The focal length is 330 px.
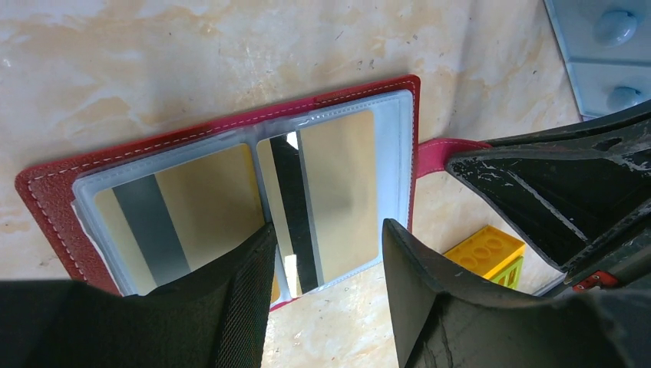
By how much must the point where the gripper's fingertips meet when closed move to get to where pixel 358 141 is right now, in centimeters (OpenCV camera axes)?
(1.2, -3.9, 0.2)

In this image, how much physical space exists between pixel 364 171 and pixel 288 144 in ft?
0.141

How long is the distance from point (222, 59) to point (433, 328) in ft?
0.349

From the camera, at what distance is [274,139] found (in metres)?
0.130

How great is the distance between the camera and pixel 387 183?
0.170 metres

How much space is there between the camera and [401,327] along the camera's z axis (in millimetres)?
104

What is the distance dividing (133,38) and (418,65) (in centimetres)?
12.5

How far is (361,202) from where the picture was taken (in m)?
0.166

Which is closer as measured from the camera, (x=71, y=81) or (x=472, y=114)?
(x=71, y=81)

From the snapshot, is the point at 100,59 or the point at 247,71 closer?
the point at 100,59

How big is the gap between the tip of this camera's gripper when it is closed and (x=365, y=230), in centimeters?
3.3

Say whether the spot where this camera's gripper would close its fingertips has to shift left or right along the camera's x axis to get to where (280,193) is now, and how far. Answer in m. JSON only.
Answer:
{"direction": "left", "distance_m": 0.021}

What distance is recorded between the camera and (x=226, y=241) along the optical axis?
0.136 metres

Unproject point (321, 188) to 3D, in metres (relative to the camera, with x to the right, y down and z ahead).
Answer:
(-0.004, 0.002, 0.150)

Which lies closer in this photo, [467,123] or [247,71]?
[247,71]

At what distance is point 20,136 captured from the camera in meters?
0.094

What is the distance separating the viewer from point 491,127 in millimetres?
224

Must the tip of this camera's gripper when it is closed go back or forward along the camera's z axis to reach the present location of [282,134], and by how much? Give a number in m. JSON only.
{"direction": "back", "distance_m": 0.018}

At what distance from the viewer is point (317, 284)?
0.172 m

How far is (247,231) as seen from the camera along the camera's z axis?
0.141m

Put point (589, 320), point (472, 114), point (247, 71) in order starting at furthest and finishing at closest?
point (472, 114)
point (247, 71)
point (589, 320)

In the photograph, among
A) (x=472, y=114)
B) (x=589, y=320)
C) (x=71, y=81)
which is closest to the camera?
(x=589, y=320)

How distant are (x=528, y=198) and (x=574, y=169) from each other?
0.027 m

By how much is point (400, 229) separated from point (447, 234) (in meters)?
0.130

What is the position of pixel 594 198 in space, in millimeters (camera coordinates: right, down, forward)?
(118, 6, 147)

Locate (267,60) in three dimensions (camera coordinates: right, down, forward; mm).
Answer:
(-24, -47, 125)
